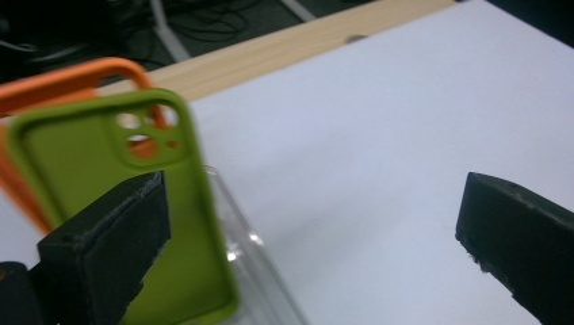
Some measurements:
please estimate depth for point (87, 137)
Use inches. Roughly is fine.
It's about 5 inches away.
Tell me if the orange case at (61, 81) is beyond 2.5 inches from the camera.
Yep
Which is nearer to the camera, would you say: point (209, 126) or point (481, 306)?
Should be point (481, 306).
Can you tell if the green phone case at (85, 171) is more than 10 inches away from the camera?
Nope
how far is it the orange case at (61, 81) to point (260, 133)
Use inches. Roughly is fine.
Around 8 inches.
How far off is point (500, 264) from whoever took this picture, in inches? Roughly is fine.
The depth is 3 inches.
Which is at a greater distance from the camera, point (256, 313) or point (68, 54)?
Point (68, 54) is further away.
